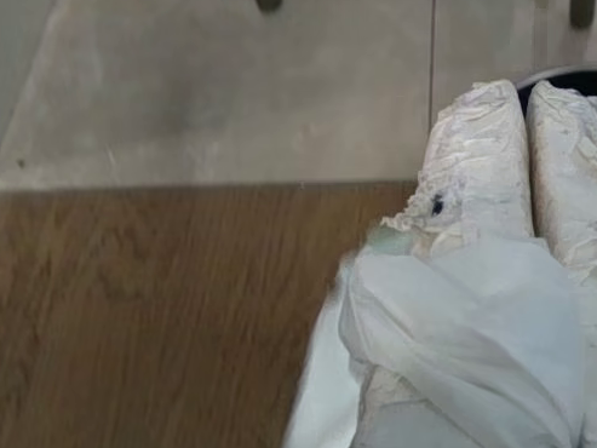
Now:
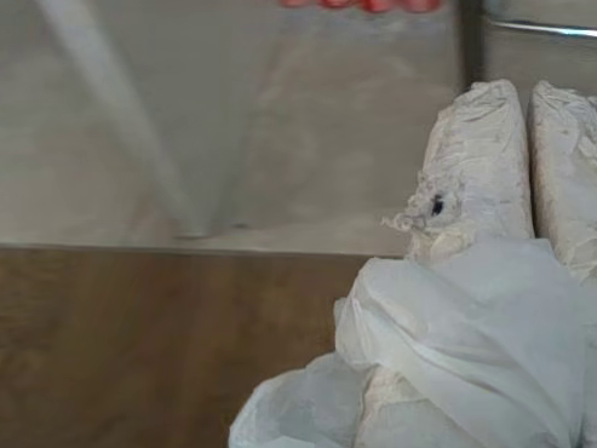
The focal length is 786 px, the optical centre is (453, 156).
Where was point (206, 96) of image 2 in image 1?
out of view
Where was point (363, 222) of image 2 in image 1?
[152, 150]
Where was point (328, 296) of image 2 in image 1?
[108, 231]
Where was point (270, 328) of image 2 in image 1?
[46, 269]
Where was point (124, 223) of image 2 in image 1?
out of view
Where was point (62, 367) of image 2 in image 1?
out of view
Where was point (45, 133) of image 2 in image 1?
out of view
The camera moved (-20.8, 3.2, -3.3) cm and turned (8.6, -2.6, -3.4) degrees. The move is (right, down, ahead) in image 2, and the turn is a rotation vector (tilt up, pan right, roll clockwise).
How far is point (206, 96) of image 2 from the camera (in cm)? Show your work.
Match in image 1: out of view, so can't triangulate
Depth by eye ~ 92.9 cm
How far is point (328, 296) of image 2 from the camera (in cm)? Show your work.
Match in image 1: (108, 231)
Lens distortion: small
Corrected for the turn = (108, 231) rotated by (-8.6, 2.6, 3.4) degrees = (135, 330)
Shift in x = 135 - 328 = -193 px
Pixels from centre = 135 - 453 = -318 px
Depth = (focal length * move right - pixels from centre * move ahead) / shift = (786 * (-20.8) - (-318) * (-3.3)) / (-193) = (-16348.8 - 1049.4) / (-193) = -17398.2 / (-193) = 90.1 cm
